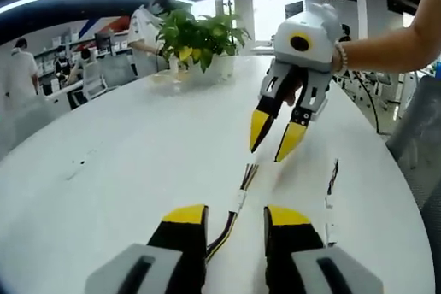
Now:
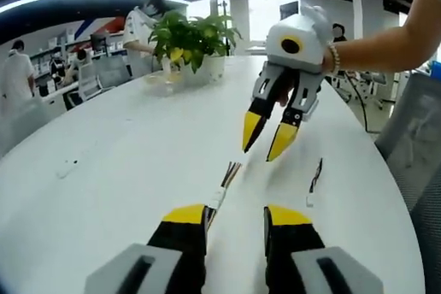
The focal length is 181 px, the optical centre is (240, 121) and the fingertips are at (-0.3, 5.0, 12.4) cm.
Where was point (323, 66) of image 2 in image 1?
[332, 65]
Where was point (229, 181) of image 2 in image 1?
[248, 184]
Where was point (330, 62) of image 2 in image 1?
[337, 62]
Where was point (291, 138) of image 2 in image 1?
[300, 137]
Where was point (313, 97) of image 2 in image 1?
[322, 97]
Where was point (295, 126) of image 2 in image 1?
[303, 126]
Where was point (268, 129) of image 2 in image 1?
[276, 128]
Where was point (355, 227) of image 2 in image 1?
[369, 228]
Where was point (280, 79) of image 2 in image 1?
[288, 77]
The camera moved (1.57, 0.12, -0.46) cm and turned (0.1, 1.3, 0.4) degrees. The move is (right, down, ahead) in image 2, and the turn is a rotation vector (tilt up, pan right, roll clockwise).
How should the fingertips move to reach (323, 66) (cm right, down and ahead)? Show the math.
In image 1: (332, 65)
Lens distortion: too large to triangulate
Depth by eye ≈ 22.6 cm
Right of the camera ≈ 11.6 cm
Down from the camera ≈ -7.7 cm
Offset = (right, down, depth) - fingertips = (11.6, -7.7, 22.6) - (-0.3, 5.0, 12.4) = (11.9, -12.7, 10.2) cm
Between the fingers? no
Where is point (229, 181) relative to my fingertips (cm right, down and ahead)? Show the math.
In image 1: (248, 184)
Lens distortion: too large to triangulate
Depth by eye ≈ 23.5 cm
Right of the camera ≈ -1.5 cm
Down from the camera ≈ 8.1 cm
Offset = (right, down, depth) - fingertips = (-1.5, 8.1, 23.5) - (-0.3, 5.0, 12.4) = (-1.2, 3.1, 11.1) cm
Between the fingers? no
